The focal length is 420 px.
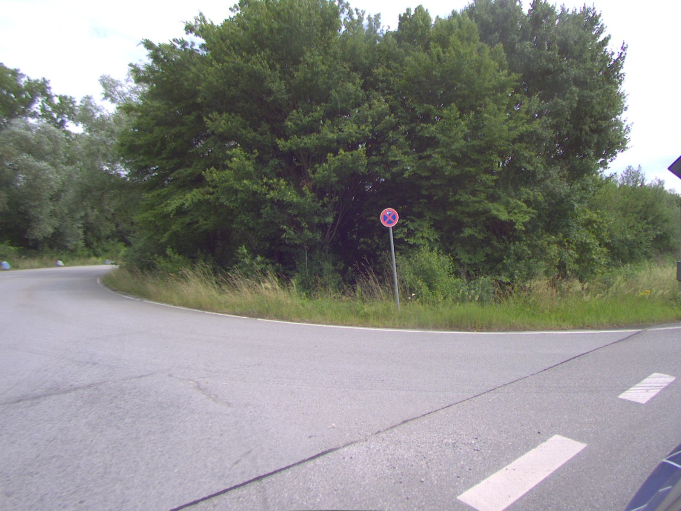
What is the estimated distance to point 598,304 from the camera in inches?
381

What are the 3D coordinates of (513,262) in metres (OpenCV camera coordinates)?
(5.20, 0.20, 12.70)

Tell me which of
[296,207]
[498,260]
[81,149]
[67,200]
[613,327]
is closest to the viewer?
[613,327]

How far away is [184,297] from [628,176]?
36.8 m

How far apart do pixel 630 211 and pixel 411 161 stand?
2352 centimetres

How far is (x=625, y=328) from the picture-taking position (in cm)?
857

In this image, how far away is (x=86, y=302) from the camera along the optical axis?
1261 centimetres

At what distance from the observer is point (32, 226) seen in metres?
38.5

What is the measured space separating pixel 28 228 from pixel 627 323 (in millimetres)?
45249

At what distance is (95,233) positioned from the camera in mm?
51577

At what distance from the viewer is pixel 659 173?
31747 mm

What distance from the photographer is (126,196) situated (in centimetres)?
2737

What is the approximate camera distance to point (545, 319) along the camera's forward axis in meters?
8.93

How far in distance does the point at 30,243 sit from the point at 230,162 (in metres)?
42.8

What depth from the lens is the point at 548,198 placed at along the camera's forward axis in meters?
13.2

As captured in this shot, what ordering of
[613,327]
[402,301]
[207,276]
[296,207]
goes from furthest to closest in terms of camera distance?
[207,276]
[296,207]
[402,301]
[613,327]

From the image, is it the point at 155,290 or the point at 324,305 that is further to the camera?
the point at 155,290

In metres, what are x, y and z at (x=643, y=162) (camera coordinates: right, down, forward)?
(24.26, -7.19, 33.96)

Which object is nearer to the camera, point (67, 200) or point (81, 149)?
point (81, 149)

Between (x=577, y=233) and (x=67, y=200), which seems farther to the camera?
(x=67, y=200)

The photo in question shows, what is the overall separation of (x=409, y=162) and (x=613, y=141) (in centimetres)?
830

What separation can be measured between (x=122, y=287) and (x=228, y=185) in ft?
26.1

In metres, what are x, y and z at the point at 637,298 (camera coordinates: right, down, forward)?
(7.24, 1.00, 10.37)
